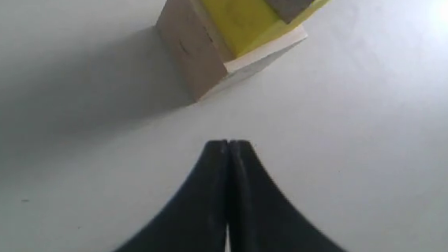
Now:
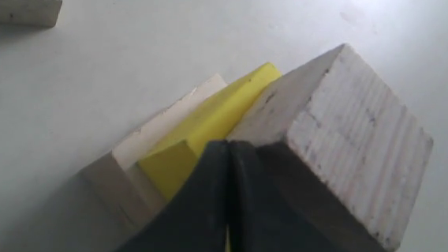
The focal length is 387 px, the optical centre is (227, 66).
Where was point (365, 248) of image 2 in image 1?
out of view
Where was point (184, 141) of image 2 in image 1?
out of view
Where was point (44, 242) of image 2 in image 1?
[126, 60]
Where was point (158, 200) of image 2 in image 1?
[206, 14]
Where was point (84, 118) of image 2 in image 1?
out of view
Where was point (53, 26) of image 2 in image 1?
out of view
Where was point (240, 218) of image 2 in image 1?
on the gripper
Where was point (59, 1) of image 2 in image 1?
out of view
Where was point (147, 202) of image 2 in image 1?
[198, 13]
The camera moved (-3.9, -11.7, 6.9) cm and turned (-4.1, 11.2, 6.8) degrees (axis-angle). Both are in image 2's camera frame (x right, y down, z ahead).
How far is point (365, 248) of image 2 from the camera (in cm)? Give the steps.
In image 1: out of view, so can't triangulate
Depth by eye ≈ 12.1 cm
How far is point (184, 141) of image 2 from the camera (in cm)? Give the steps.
In image 1: out of view, so can't triangulate
Depth by eye ≈ 15.0 cm
